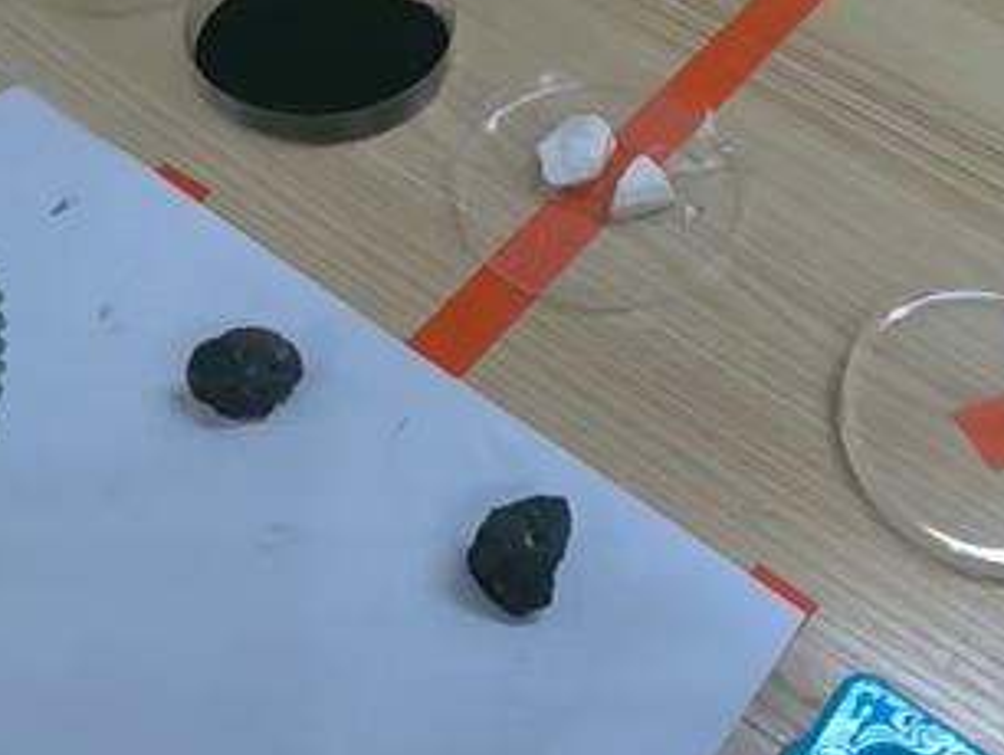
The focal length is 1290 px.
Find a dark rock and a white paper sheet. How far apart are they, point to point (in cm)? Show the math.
Dark rock: pixel (523, 539), depth ≈ 31.4 cm
White paper sheet: pixel (178, 753), depth ≈ 29.5 cm
Gap in the image plane ≈ 9.1 cm
Depth gap = 31.4 - 29.5 = 1.9 cm
Straight-line distance = √(gap in the image plane² + depth gap²) = √(9.1² + 1.9²) = 9.3 cm
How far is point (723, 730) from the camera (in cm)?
30.8
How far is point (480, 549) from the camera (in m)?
0.317
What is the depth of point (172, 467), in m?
0.338
